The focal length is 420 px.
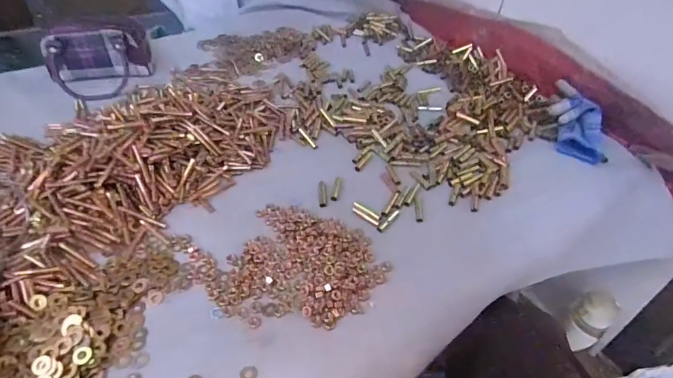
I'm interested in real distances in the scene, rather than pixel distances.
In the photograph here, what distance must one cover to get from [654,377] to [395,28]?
37.24 inches

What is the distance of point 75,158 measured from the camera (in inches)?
22.39

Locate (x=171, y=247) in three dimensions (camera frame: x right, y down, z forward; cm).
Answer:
(-21.3, 7.5, 54.0)

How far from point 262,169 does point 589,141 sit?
0.529 meters

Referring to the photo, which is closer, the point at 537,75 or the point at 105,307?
the point at 105,307

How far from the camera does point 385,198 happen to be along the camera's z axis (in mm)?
595

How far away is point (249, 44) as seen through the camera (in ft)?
3.212

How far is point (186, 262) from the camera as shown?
51.9cm

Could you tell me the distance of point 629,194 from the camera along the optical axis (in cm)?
69.0

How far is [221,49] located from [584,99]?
2.449 feet

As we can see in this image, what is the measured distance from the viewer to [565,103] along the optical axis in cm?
71.8

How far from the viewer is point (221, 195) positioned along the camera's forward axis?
0.612 m

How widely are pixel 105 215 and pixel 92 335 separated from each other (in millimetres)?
176

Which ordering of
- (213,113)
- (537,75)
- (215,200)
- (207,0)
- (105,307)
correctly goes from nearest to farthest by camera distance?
(105,307) < (215,200) < (213,113) < (537,75) < (207,0)

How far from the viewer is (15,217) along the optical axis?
1.801 feet

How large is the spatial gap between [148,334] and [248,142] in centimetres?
32.0

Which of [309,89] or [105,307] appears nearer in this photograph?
[105,307]

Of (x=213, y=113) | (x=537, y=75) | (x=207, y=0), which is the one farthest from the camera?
(x=207, y=0)

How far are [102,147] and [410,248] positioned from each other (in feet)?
1.459

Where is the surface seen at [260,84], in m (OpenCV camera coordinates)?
(-0.152, -0.209, 0.839)

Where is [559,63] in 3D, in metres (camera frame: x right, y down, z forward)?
(0.400, -0.225, 0.749)

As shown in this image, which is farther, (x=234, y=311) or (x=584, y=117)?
(x=584, y=117)

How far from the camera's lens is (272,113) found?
747 millimetres
